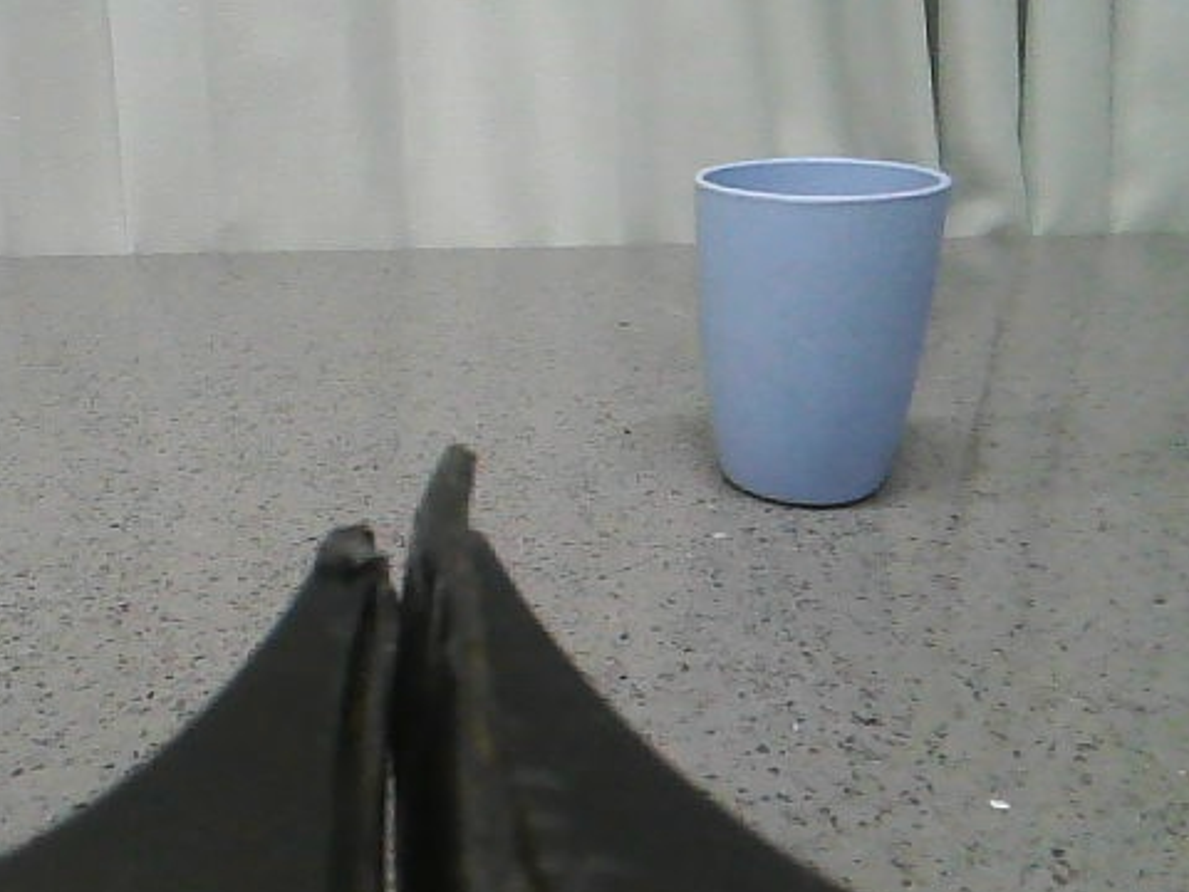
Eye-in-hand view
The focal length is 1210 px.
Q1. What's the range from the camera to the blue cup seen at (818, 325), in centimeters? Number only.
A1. 37.4

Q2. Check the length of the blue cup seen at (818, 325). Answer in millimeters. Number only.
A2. 123

